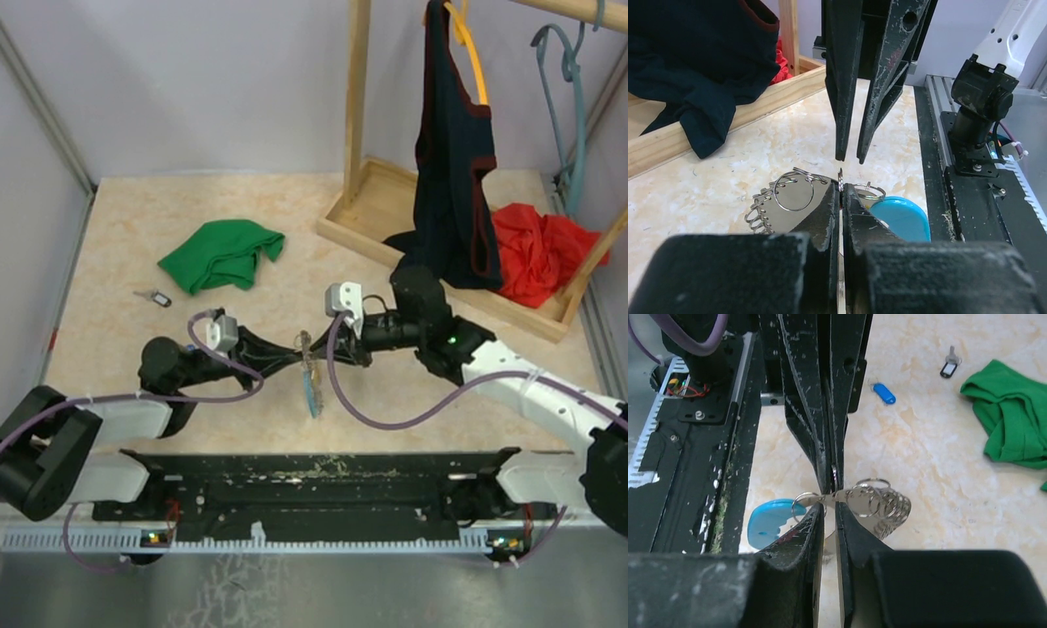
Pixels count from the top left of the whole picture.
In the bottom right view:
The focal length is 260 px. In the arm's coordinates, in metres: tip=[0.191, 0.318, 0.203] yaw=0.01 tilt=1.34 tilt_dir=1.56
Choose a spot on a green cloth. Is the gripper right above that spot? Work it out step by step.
Green cloth: at (1014, 426)
Where the gripper would land: (821, 558)
Gap right in the picture ~ 0.272 m
Gap up in the picture ~ 0.176 m
Picture right, in the arm's axes = (cos(yaw), sin(yaw)) = (cos(0.01), sin(0.01)) = (1.000, 0.010)
Picture up, in the arm's axes = (-sin(yaw), cos(yaw)) = (-0.010, 1.000)
Move = gap right * picture right + gap up * picture up = 0.272 * (1.000, 0.010) + 0.176 * (-0.010, 1.000) = (0.270, 0.179) m
Goal = tip + move = (0.191, 0.318) + (0.270, 0.179) = (0.461, 0.497) m
Length of the move = sqrt(0.270**2 + 0.179**2) = 0.324 m
Lined up (within 0.02 m)? 0.324 >= 0.02, so no
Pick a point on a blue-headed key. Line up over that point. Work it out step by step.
Blue-headed key: at (882, 392)
Where the gripper would land: (821, 558)
Gap right in the picture ~ 0.097 m
Gap up in the picture ~ 0.269 m
Picture right, in the arm's axes = (cos(yaw), sin(yaw)) = (cos(0.01), sin(0.01)) = (1.000, 0.010)
Picture up, in the arm's axes = (-sin(yaw), cos(yaw)) = (-0.010, 1.000)
Move = gap right * picture right + gap up * picture up = 0.097 * (1.000, 0.010) + 0.269 * (-0.010, 1.000) = (0.094, 0.270) m
Goal = tip + move = (0.191, 0.318) + (0.094, 0.270) = (0.285, 0.588) m
Length of the move = sqrt(0.094**2 + 0.270**2) = 0.286 m
Lined up to begin with (within 0.02 m)? 0.286 >= 0.02, so no
